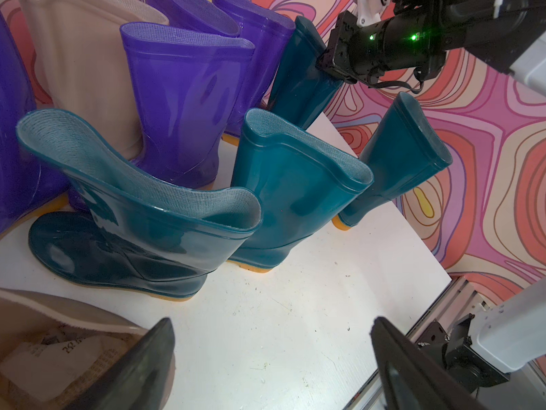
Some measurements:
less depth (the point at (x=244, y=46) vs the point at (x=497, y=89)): point at (x=244, y=46)
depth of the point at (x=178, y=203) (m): 0.17
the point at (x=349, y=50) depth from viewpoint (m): 0.33
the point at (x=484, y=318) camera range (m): 0.34
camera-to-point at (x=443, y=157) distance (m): 0.35
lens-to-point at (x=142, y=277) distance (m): 0.31
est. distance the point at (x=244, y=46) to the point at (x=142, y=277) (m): 0.33
